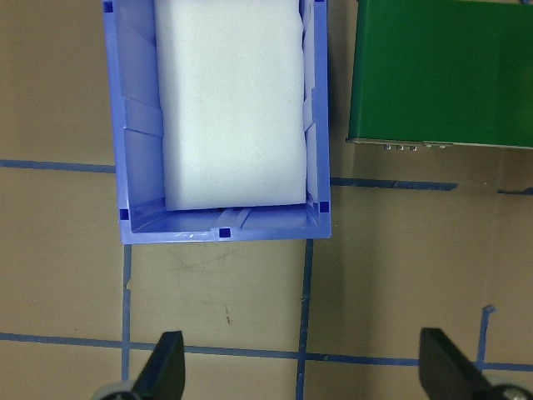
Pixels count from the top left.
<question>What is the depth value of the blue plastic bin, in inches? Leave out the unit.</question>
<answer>15.5</answer>
